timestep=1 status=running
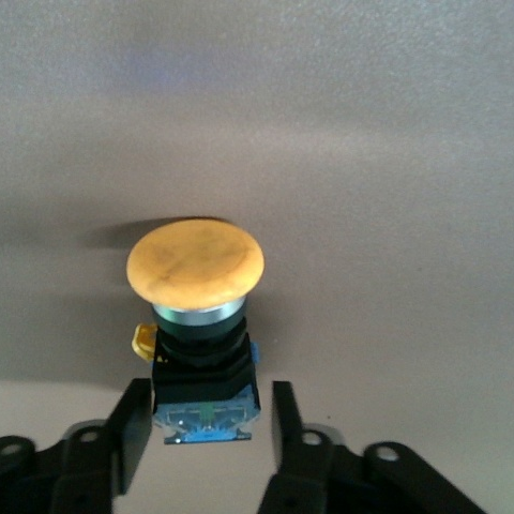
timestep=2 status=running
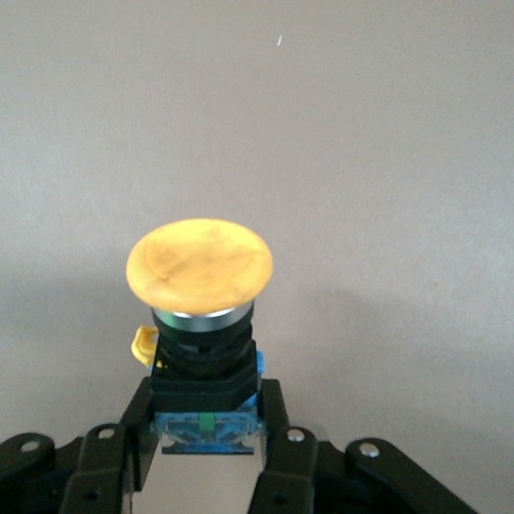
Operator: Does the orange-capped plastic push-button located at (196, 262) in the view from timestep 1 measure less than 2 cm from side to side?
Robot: no
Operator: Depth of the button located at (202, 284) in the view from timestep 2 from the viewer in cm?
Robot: ~9.9 cm
